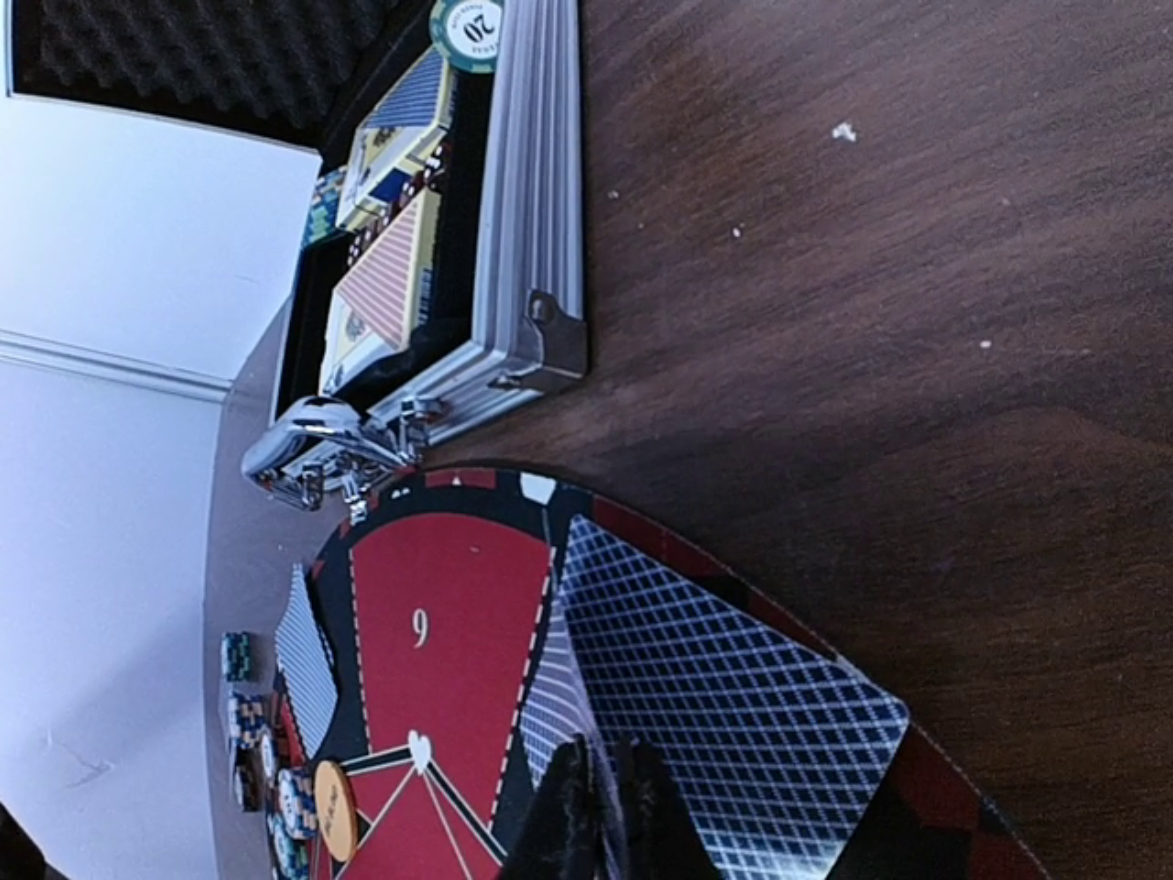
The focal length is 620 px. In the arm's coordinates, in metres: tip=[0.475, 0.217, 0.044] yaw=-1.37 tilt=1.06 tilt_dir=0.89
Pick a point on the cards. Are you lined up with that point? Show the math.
Cards: at (734, 706)
Going straight down, the gripper lands at: (605, 767)
Error right in the image ≈ 0.009 m
Error up in the image ≈ 0.008 m
Image right, in the arm's axes = (cos(yaw), sin(yaw)) = (cos(-1.37), sin(-1.37)) = (0.199, -0.980)
Image up, in the arm's axes = (-sin(yaw), cos(yaw)) = (0.980, 0.199)
Move = error right × image right + error up × image up = 0.009 × (0.199, -0.980) + 0.008 × (0.980, 0.199) = (0.010, -0.007) m
New position = tip + move = (0.475, 0.217) + (0.010, -0.007) = (0.485, 0.210) m
Distance to move = √(0.010² + (-0.007)²) = 0.012 m
Lined up (within 0.02 m)? 0.012 < 0.02, so yes
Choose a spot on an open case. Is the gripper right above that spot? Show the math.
Open case: at (523, 220)
Going straight down, the gripper lands at: (605, 767)
Error right in the image ≈ -0.026 m
Error up in the image ≈ 0.121 m
Image right, in the arm's axes = (cos(yaw), sin(yaw)) = (cos(-1.37), sin(-1.37)) = (0.199, -0.980)
Image up, in the arm's axes = (-sin(yaw), cos(yaw)) = (0.980, 0.199)
Move = error right × image right + error up × image up = -0.026 × (0.199, -0.980) + 0.121 × (0.980, 0.199) = (0.113, 0.050) m
New position = tip + move = (0.475, 0.217) + (0.113, 0.050) = (0.588, 0.267) m
Distance to move = √(0.113² + 0.050²) = 0.124 m
Lined up (within 0.02 m)? 0.124 ≥ 0.02, so no
